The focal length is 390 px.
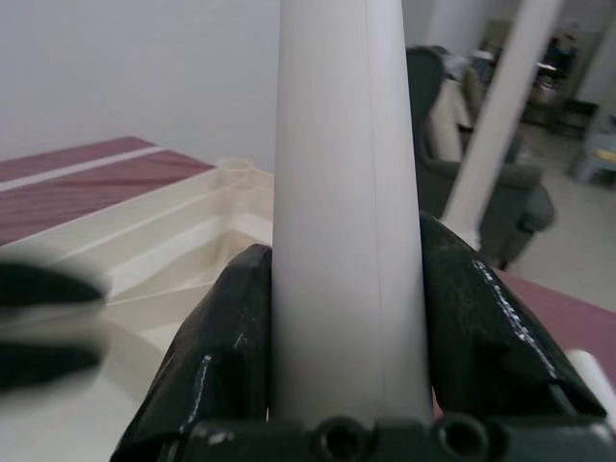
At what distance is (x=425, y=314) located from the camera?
72mm

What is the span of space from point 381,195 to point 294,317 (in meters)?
0.028

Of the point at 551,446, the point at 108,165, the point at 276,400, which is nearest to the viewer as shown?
the point at 551,446

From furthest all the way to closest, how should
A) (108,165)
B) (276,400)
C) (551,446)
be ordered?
(108,165), (276,400), (551,446)

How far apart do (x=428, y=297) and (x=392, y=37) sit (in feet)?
0.184

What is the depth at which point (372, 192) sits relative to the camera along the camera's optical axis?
0.243 feet

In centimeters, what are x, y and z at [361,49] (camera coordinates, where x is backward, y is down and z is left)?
(-8.1, -3.7, -1.1)

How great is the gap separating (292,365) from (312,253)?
0.021m

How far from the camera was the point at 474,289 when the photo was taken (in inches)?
2.51

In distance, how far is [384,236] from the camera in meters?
0.072

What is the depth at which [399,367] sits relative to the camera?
67 mm

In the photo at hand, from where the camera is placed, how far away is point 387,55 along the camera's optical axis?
82 millimetres

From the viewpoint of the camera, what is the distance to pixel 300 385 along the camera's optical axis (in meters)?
0.069

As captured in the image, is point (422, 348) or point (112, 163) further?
point (112, 163)

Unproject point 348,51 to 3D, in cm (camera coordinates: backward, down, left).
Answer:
(-8.0, -3.6, -0.8)

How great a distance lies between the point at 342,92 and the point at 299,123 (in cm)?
1.1

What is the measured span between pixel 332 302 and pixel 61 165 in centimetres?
66.1

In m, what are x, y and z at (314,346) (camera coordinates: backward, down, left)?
(-0.069, 0.022, -0.001)

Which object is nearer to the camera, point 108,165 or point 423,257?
point 423,257

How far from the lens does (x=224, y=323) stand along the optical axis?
0.063 m

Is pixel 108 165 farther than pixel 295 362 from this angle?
Yes

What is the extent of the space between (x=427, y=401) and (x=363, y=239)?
0.103ft

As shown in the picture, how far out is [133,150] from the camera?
2.290 ft
